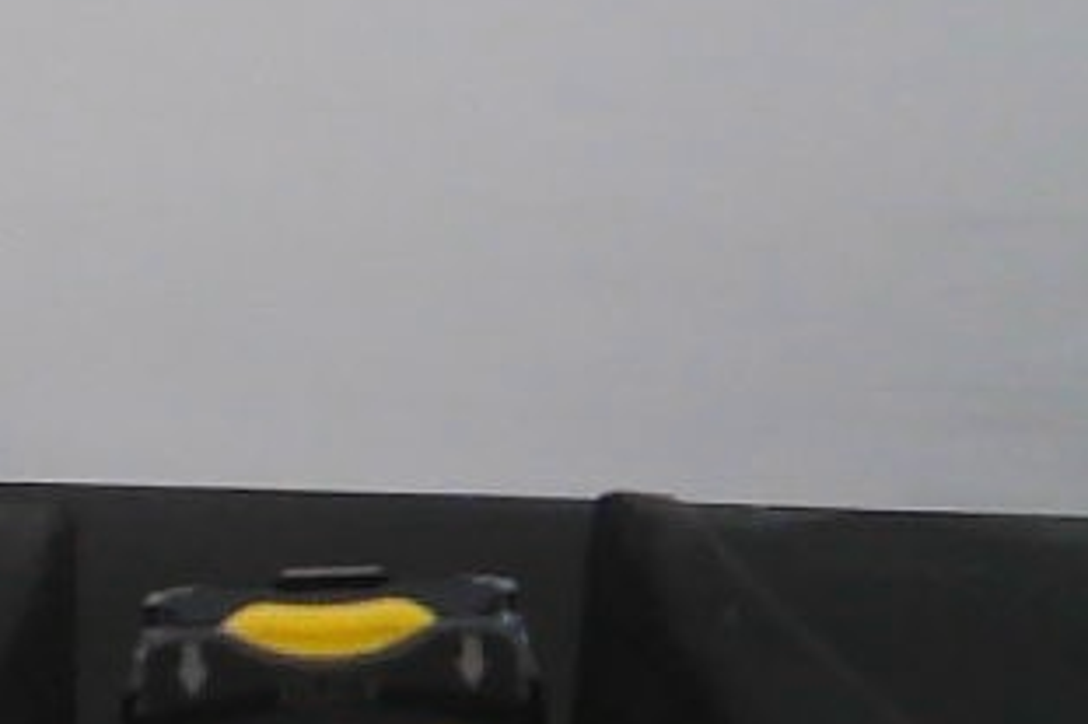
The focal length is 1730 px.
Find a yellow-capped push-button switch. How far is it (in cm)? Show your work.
Position in the image: (288, 627)
Edge pixels: (229, 633), (432, 622)
Size in pixels = sqrt((432 - 229)**2 + (633 - 622)**2) = 203 px
Actual size ~ 1.3 cm
Depth = focal length * actual size / size in pixels = 1730 * 1.3 / 203 = 11.1 cm
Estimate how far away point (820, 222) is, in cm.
90.3
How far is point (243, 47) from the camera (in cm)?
88.3
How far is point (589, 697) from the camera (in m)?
0.115
